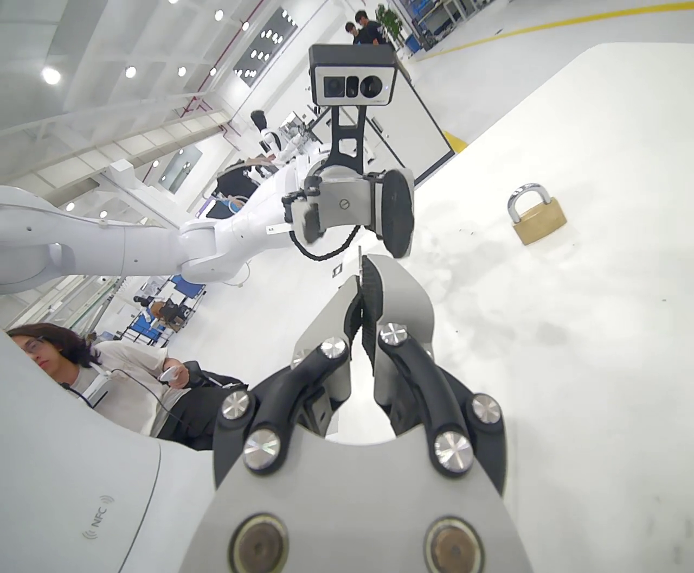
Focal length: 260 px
Work out how far the silver shackle at column 512, row 204 is from the camera's viewpoint. (in millimeters)

250 millimetres

Identify whichever of the surface at column 323, row 451 and the surface at column 582, row 393 lies farther from the camera.

The surface at column 582, row 393

If I drew a straight line from the surface at column 304, row 393 to the silver shackle at column 512, row 204, how long would it be, in millimeters?

264 millimetres

The surface at column 544, row 389 and the surface at column 346, row 427: which one is nearer to the camera?

The surface at column 544, row 389

How far away does the surface at column 304, row 393 sit from the point where this was shot, in millimeters?

75 millimetres

